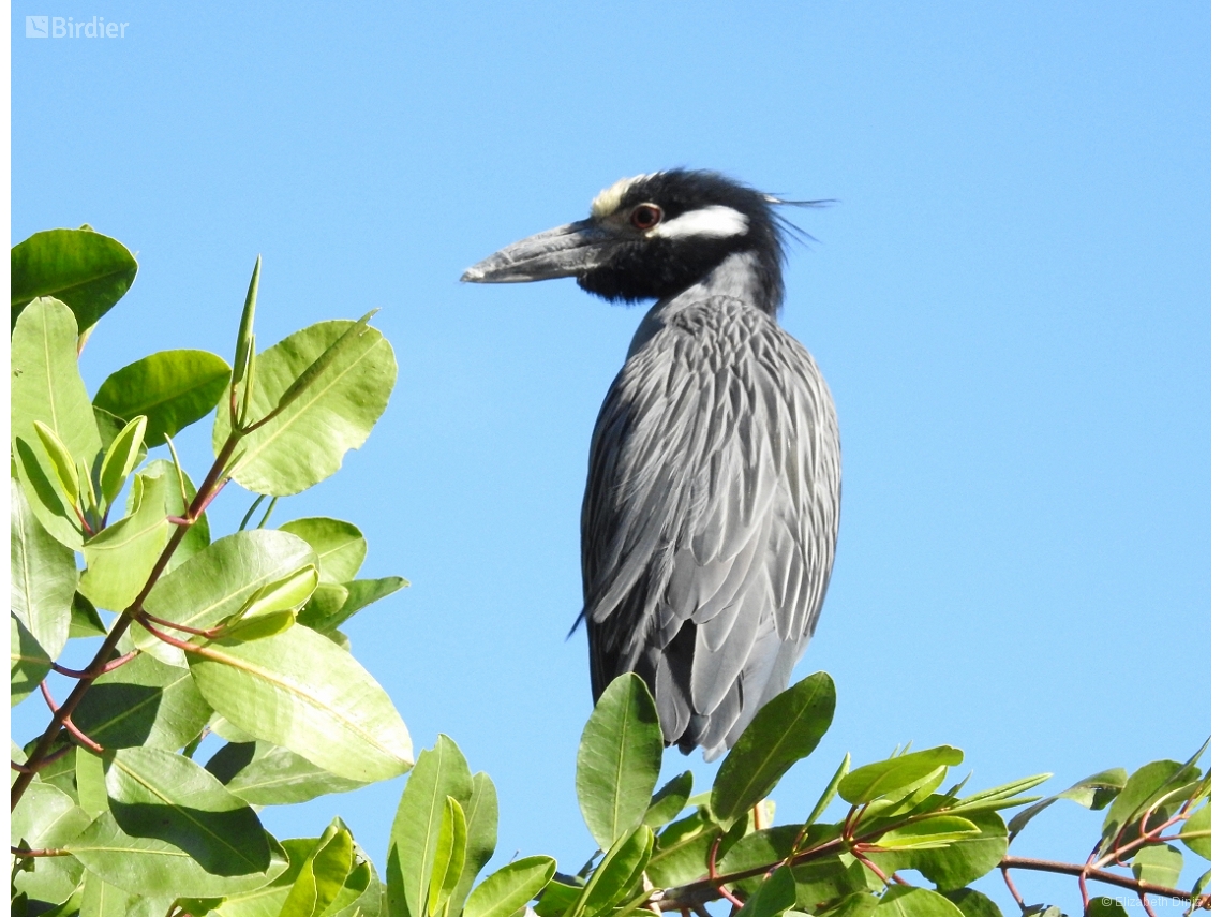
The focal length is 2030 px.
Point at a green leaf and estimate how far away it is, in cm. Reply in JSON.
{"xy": [49, 408], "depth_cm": 119.5}
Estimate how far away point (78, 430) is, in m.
1.200
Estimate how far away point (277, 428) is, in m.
1.201
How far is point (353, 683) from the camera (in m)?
1.191
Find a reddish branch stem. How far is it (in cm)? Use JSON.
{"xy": [122, 623], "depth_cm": 116.6}
